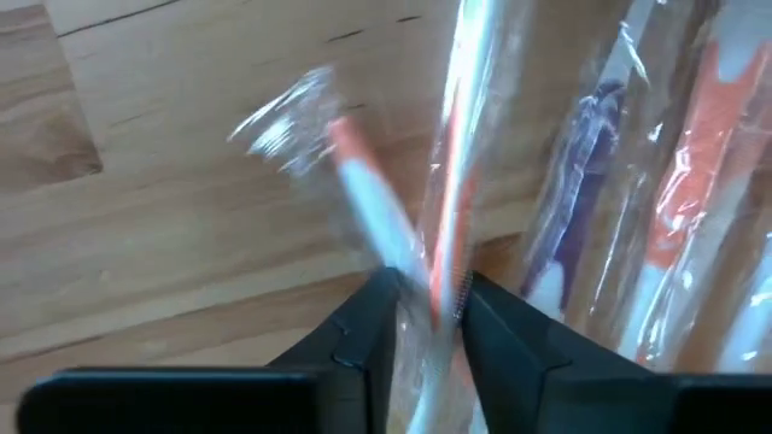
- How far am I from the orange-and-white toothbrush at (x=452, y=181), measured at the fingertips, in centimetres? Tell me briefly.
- Straight-line range from the fingertips to the orange-and-white toothbrush at (x=452, y=181): 3.1 cm.
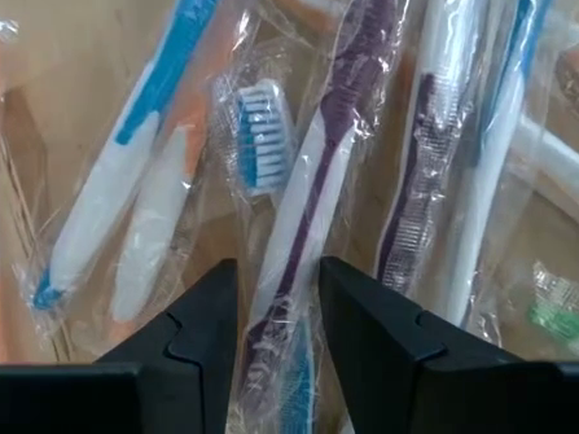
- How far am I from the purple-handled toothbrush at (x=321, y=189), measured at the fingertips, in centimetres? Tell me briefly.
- Straight-line range from the fingertips to the purple-handled toothbrush at (x=321, y=189): 2.4 cm.
